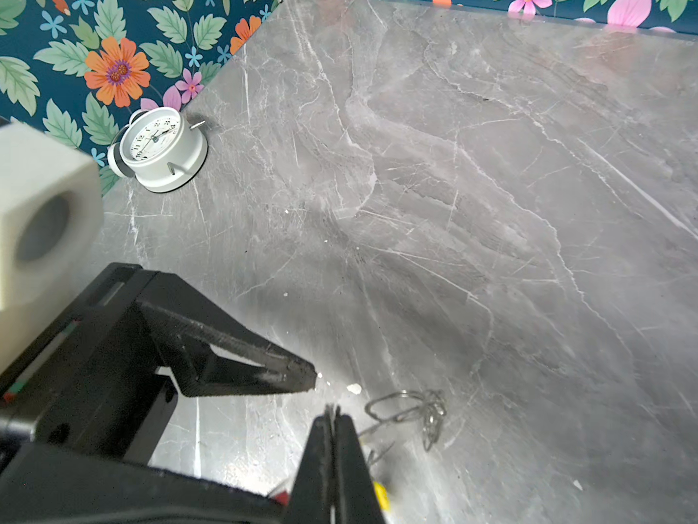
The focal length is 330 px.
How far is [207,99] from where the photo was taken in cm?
54.3

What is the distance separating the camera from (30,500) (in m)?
0.083

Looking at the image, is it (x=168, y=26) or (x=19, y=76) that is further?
(x=168, y=26)

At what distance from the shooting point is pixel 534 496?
0.263m

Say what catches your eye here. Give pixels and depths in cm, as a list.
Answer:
- clock [159,148]: 44.5 cm

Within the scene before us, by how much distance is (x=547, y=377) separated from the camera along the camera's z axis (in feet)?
0.951

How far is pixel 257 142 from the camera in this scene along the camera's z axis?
1.551 ft

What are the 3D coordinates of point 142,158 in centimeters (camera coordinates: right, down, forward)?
(-29.3, -13.9, 44.5)

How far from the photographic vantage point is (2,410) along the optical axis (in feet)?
0.318

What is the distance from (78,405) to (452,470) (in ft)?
0.871

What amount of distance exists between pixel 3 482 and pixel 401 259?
31.4 cm

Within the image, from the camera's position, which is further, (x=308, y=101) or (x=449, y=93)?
(x=308, y=101)

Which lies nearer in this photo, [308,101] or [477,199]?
[477,199]

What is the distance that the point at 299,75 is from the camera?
0.516 m

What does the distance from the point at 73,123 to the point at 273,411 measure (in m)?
0.525

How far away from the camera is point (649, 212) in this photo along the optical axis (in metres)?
0.327

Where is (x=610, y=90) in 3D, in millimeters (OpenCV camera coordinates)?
(300, -186, 388)

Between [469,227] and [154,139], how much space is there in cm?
44.0
